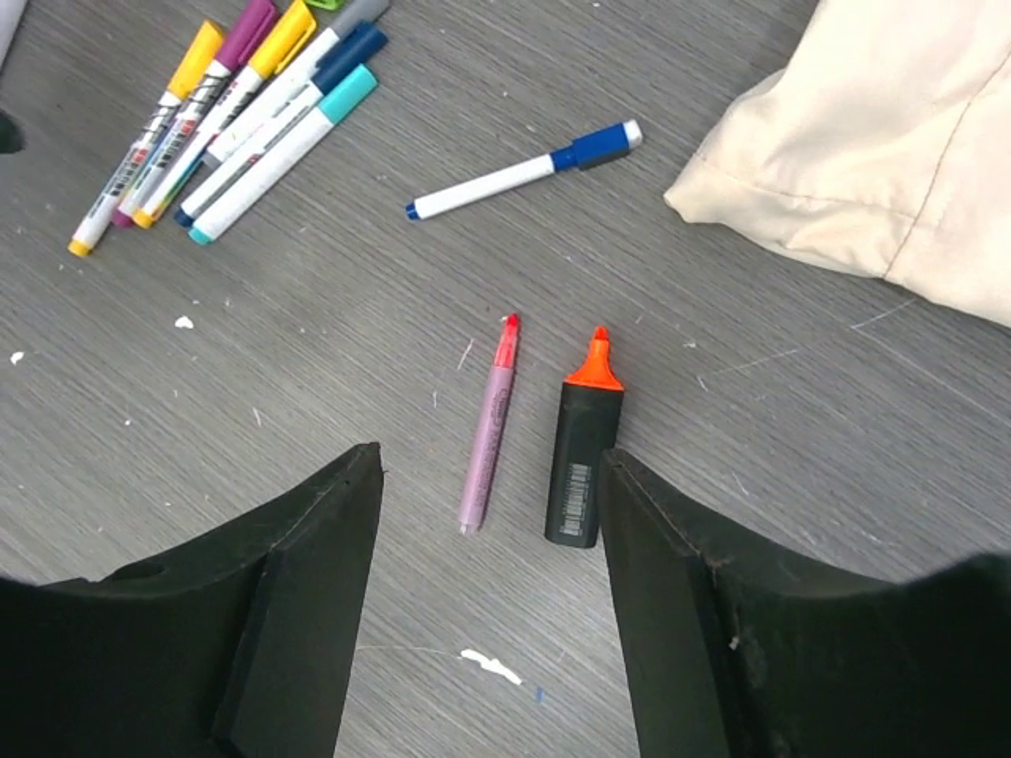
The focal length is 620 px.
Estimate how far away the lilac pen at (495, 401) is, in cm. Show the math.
Physical span ≈ 10.7 cm
Opposite edges: (467, 534), (514, 314)
Span in the image = sqrt((514 - 467)^2 + (534 - 314)^2) = 225 px
Distance from the camera = focal length * physical span / span in the image = 620 * 10.7 / 225 = 29.5 cm
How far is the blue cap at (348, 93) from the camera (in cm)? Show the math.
Physical span ≈ 3.0 cm
Opposite edges: (326, 116), (370, 72)
Span in the image = sqrt((370 - 326)^2 + (116 - 72)^2) = 62 px
Distance from the camera = focal length * physical span / span in the image = 620 * 3.0 / 62 = 30.0 cm
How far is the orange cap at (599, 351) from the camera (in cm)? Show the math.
Physical span ≈ 2.8 cm
Opposite edges: (594, 388), (603, 327)
Span in the image = sqrt((603 - 594)^2 + (388 - 327)^2) = 62 px
Distance from the camera = focal length * physical span / span in the image = 620 * 2.8 / 62 = 28.0 cm
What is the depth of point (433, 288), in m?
0.302
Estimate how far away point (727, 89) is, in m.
0.278
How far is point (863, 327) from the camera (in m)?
0.268
